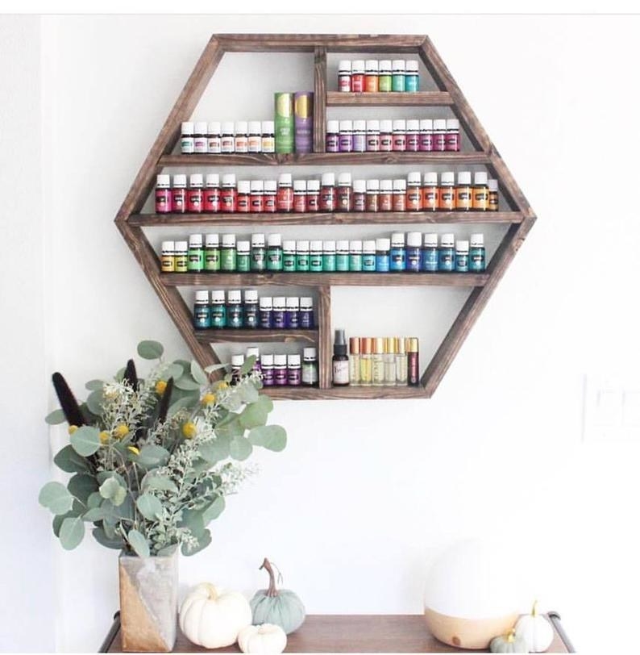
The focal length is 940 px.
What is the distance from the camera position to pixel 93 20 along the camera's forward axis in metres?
2.08

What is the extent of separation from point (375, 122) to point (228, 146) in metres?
0.32

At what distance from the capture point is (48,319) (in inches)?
82.1

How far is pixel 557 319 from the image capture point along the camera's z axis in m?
2.15

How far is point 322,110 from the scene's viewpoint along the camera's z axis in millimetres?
2035

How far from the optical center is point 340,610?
2199 mm

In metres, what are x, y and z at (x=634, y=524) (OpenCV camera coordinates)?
(0.72, 0.45, 2.17)

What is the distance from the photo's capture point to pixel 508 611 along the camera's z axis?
196 cm

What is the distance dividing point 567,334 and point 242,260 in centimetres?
76

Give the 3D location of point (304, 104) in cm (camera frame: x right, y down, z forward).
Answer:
(-3, -48, 205)

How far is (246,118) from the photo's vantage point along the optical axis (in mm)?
2113

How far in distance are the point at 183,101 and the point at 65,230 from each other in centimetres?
40

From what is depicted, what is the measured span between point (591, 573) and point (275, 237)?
1060mm

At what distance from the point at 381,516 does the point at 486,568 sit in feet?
1.00

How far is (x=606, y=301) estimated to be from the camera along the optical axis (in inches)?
84.2

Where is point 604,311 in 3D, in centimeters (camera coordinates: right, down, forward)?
(65, -4, 214)

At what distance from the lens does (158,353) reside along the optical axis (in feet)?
6.68

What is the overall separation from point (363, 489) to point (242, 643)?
0.45 m
